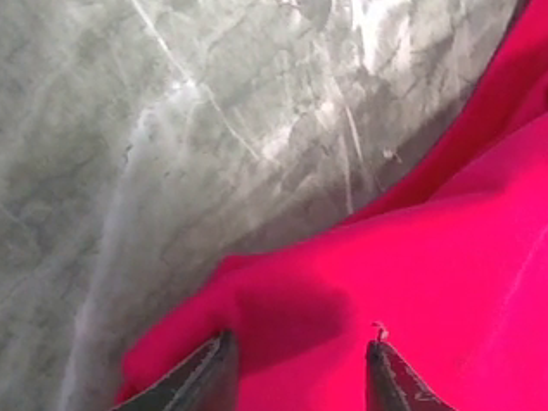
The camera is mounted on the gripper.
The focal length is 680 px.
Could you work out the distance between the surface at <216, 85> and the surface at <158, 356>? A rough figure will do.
61 mm
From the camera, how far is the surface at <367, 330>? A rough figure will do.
166 mm
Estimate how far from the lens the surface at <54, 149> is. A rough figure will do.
132 mm
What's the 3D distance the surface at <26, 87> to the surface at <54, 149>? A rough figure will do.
12 mm
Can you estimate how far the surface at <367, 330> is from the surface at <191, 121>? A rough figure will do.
66 mm
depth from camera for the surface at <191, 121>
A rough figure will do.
151 mm
